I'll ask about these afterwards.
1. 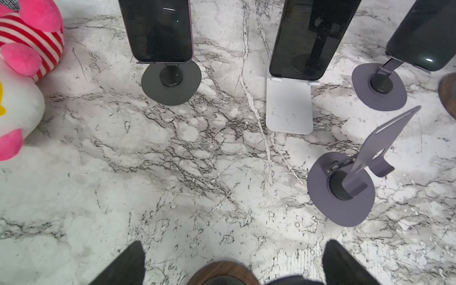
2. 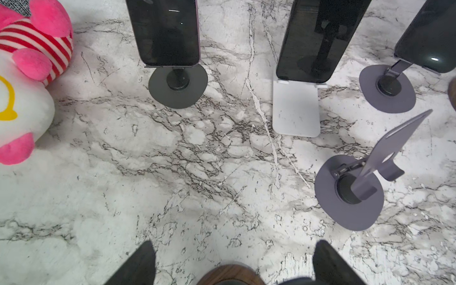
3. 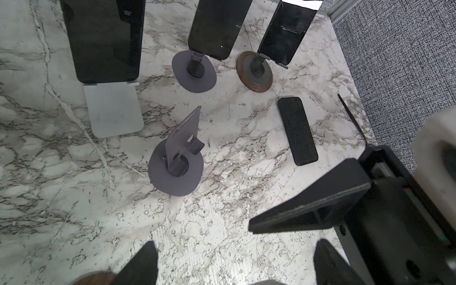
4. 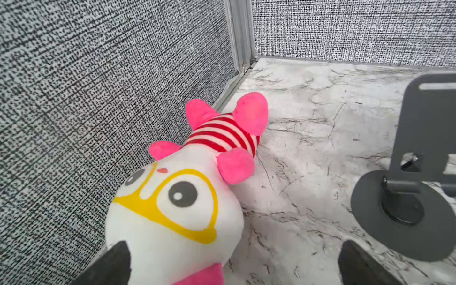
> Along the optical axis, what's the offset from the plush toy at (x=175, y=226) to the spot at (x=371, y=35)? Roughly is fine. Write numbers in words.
Twenty-two centimetres
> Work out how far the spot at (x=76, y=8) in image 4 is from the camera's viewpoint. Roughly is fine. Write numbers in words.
Twenty-two centimetres
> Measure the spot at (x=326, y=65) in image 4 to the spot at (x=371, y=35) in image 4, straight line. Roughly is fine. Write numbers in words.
Ten centimetres
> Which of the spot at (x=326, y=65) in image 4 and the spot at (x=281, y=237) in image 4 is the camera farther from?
The spot at (x=326, y=65) in image 4
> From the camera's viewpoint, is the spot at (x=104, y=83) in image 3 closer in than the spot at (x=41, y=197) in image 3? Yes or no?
No
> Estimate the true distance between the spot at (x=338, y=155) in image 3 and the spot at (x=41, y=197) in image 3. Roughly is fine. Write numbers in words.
Fifty-six centimetres
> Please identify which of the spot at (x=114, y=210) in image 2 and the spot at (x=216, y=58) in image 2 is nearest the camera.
The spot at (x=114, y=210) in image 2
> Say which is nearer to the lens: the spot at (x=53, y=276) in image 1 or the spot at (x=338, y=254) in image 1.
The spot at (x=338, y=254) in image 1
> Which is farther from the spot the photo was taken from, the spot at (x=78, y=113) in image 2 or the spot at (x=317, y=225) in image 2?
The spot at (x=78, y=113) in image 2
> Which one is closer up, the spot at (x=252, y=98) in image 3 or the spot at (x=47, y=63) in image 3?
The spot at (x=47, y=63) in image 3
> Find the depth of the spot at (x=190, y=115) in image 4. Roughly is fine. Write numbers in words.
Twenty-seven centimetres
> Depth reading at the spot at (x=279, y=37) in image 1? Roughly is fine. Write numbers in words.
Twenty-four centimetres
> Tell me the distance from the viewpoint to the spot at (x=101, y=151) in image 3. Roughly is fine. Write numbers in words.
Thirty centimetres
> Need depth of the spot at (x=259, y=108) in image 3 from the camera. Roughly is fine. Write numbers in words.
Forty-five centimetres
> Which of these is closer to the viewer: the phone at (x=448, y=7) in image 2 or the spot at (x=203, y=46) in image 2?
The phone at (x=448, y=7) in image 2
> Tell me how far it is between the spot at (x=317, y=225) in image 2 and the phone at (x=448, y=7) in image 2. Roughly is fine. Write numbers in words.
Twenty-seven centimetres
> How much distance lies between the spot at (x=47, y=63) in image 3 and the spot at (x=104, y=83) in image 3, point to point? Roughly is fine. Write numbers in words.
Seven centimetres
